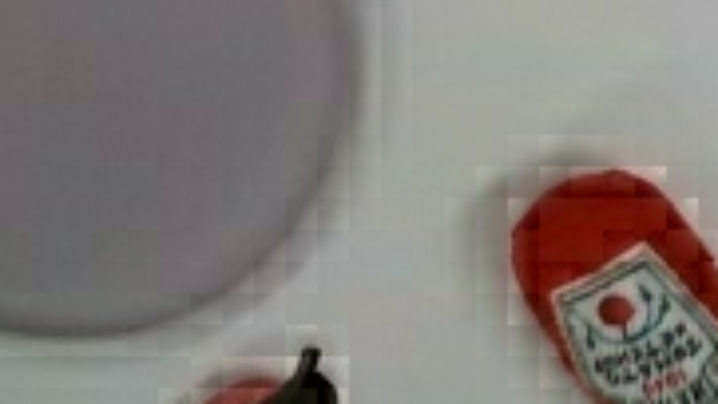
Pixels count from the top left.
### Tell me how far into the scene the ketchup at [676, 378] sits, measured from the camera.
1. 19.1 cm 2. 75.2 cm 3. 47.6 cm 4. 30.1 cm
3.

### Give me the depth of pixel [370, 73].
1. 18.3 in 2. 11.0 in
1.

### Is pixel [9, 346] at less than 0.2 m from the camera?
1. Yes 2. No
2.

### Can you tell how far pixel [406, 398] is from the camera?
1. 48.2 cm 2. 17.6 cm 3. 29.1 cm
1.

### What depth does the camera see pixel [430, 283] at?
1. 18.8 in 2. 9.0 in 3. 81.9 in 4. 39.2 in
1.

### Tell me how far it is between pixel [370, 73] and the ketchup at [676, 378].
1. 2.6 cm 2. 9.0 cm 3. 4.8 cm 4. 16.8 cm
4.

